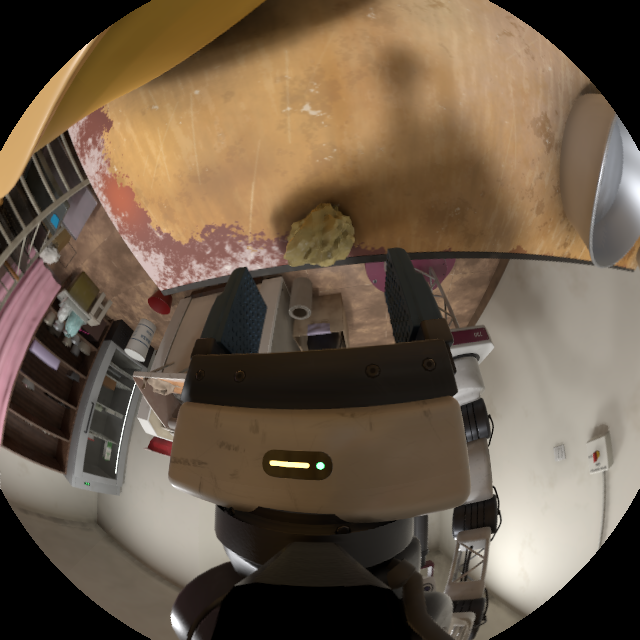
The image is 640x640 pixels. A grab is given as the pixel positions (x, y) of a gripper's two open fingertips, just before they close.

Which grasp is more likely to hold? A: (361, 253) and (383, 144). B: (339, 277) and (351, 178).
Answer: B

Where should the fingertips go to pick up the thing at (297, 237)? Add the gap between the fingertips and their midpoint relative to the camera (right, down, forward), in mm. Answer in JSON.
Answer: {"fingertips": [[272, 231], [367, 233]], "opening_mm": 72, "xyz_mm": [0, -66, 153]}

